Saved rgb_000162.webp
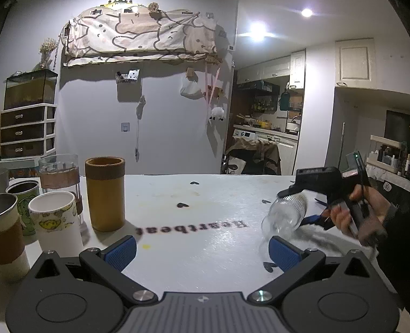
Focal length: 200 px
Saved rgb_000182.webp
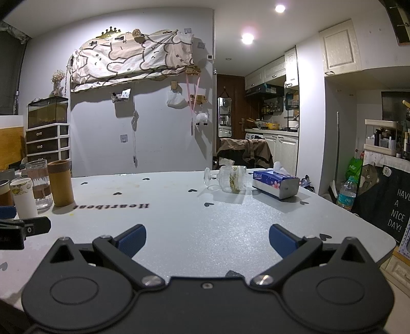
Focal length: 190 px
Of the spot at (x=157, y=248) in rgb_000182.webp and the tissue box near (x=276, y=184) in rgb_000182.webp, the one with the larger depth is the tissue box near (x=276, y=184) in rgb_000182.webp.
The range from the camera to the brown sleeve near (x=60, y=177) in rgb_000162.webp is 26.3 centimeters.
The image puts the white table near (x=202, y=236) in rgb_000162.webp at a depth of 34.5 centimeters.
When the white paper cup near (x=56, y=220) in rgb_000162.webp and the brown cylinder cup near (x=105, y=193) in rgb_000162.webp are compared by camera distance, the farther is the brown cylinder cup.
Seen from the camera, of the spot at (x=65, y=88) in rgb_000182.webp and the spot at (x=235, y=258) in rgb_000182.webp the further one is the spot at (x=65, y=88) in rgb_000182.webp.
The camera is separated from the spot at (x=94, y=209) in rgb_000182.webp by 42.7 centimeters.
